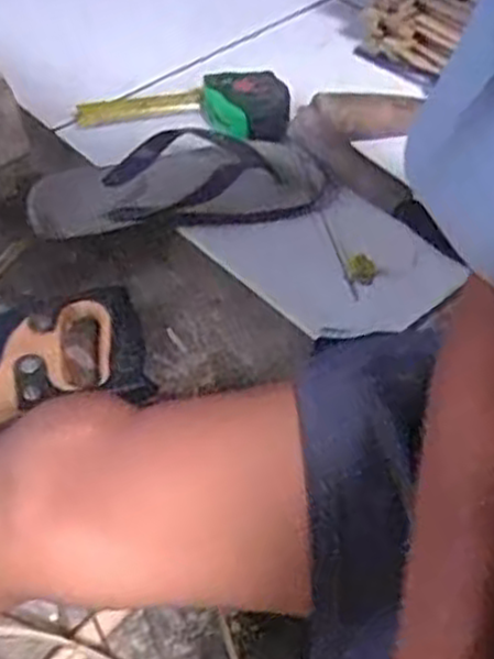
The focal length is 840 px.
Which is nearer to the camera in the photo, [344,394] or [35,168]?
[344,394]

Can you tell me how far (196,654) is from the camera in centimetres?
54.6

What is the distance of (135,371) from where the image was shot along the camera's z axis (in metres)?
0.67

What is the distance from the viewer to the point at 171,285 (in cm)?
72.8

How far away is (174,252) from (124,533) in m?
0.33

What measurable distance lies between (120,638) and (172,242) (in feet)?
1.06

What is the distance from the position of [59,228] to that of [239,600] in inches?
14.66

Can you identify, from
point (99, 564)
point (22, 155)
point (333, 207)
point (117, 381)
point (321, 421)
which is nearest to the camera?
point (99, 564)

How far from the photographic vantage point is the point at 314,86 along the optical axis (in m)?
0.88

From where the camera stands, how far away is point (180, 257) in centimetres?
72.3

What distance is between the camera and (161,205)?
72.5 cm

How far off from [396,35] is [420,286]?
32.9 centimetres

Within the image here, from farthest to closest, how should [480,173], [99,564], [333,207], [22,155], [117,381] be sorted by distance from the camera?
[22,155], [333,207], [117,381], [99,564], [480,173]

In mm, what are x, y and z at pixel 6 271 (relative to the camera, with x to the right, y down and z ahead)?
(-199, -48, 699)

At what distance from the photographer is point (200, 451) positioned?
459 millimetres

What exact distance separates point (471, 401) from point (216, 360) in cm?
32.1

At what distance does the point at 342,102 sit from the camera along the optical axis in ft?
2.58

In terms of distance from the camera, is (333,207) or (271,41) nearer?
(333,207)

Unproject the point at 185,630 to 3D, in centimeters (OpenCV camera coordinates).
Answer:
(-4.1, 19.9, 55.4)

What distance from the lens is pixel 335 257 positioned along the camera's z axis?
2.394 ft

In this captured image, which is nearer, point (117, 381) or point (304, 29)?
point (117, 381)

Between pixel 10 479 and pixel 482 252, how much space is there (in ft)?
0.91

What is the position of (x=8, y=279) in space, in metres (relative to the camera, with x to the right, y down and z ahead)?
(-0.197, -0.041, 0.697)
